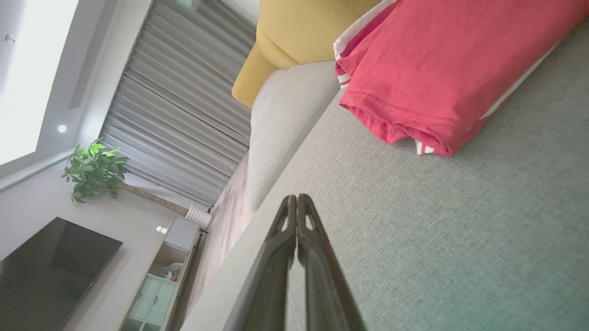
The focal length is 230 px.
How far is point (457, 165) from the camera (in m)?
0.152
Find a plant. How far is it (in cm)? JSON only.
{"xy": [95, 169], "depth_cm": 268.5}
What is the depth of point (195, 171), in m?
3.682
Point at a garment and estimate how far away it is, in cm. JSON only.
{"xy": [441, 69], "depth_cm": 15.4}
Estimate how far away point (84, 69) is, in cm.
262.3
